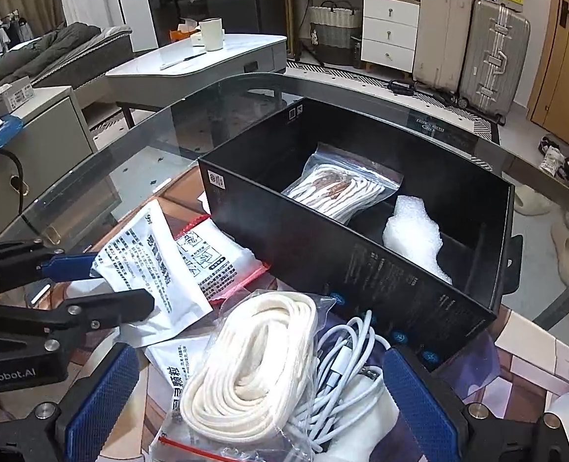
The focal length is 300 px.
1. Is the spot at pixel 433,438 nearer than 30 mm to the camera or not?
No.
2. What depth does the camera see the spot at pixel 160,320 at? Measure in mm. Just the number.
160
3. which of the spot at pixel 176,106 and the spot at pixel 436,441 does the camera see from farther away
spot at pixel 176,106
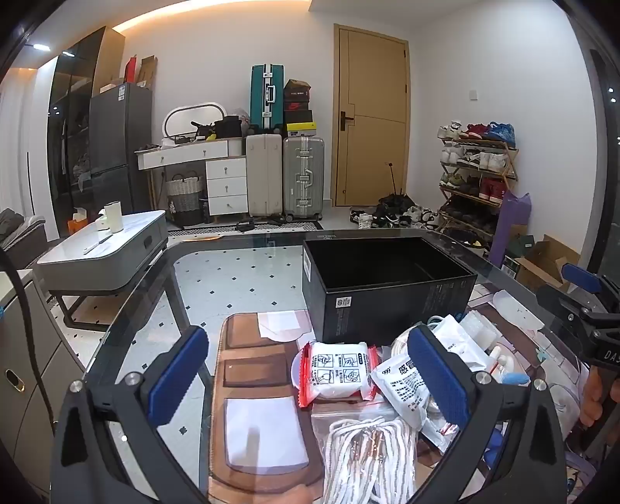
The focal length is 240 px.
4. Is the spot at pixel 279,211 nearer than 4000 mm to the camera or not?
Yes.
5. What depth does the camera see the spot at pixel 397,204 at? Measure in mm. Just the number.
2262
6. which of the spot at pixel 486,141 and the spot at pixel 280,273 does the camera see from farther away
spot at pixel 486,141
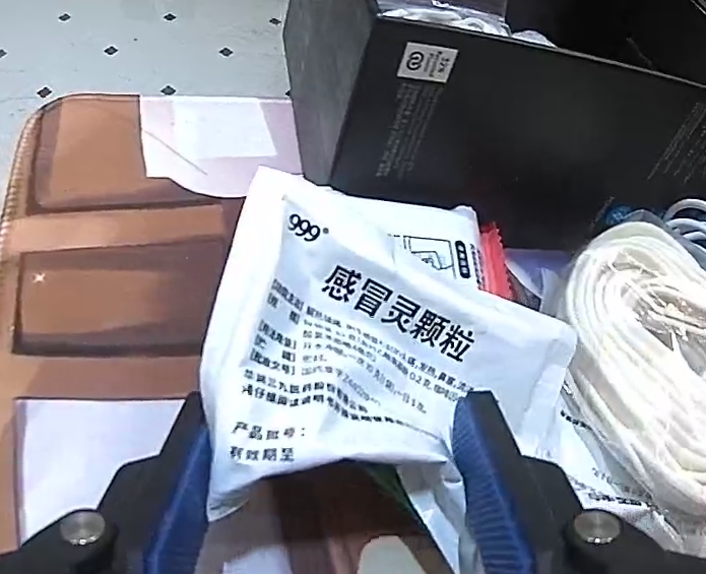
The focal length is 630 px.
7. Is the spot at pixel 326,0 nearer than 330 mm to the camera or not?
Yes.
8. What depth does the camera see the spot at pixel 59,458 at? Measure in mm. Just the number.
124
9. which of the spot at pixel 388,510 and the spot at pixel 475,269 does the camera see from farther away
spot at pixel 475,269
